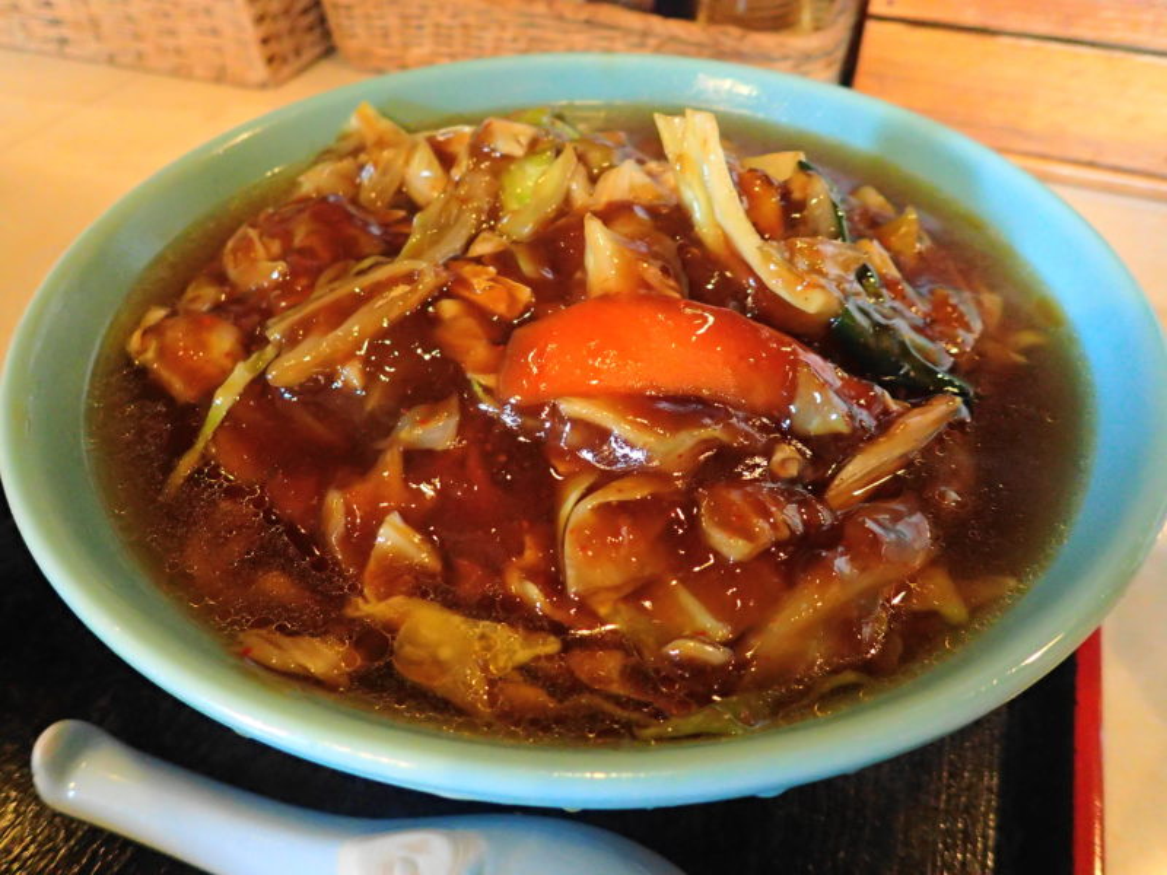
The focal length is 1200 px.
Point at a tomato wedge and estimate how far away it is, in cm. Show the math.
Position in the image: (654, 356)
Endpoints: (508, 350), (835, 371)
Size in the image = √((835 − 508)² + (371 − 350)²) = 328 px
Real size ≈ 6.3 cm
Distance = focal length × real size ÷ size in the image = 1200 × 6.3 ÷ 328 = 23.0 cm
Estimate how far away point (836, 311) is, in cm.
24.8
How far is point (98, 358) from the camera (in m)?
0.271
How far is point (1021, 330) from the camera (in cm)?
28.2
